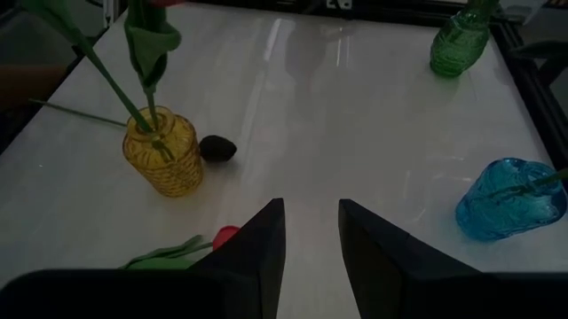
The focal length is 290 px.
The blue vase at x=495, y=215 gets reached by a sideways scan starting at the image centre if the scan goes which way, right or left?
right

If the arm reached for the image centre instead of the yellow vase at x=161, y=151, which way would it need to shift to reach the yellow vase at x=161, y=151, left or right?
left

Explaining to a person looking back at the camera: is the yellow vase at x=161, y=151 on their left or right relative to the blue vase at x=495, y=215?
right

